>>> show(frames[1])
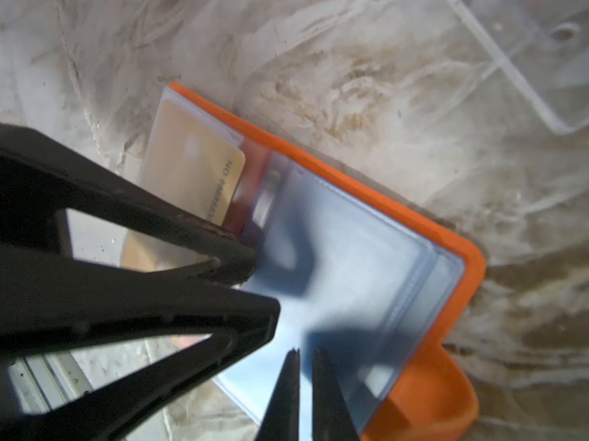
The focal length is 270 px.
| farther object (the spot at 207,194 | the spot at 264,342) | The spot at 207,194 |
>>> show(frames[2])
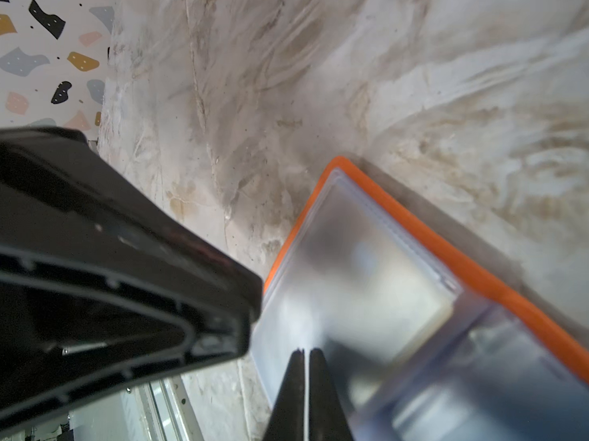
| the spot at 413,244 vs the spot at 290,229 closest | The spot at 413,244 |
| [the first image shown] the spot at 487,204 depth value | 0.073 m |
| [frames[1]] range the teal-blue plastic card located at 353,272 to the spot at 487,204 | 0.043 m |
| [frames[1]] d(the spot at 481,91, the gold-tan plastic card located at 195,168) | 0.100 m |
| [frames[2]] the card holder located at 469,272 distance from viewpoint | 0.073 m |
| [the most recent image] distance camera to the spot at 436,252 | 0.078 m |
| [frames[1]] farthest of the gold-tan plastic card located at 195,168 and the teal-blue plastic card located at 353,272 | The gold-tan plastic card |
